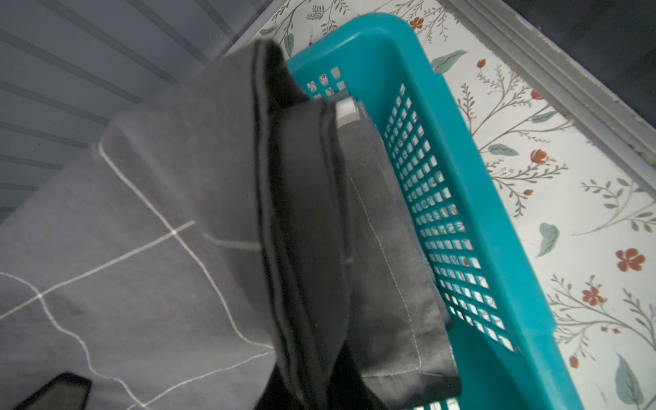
Input: is the spot at x=481, y=229 further away than 0.23 m from cam
Output: no
Input: What is the depth value of the spot at x=223, y=48?
Output: 0.327 m
Input: Length of the straight line joining the spot at x=591, y=390 and the spot at x=157, y=275?
Output: 0.309 m
Input: i need the depth for the spot at x=173, y=177
Output: 0.069 m
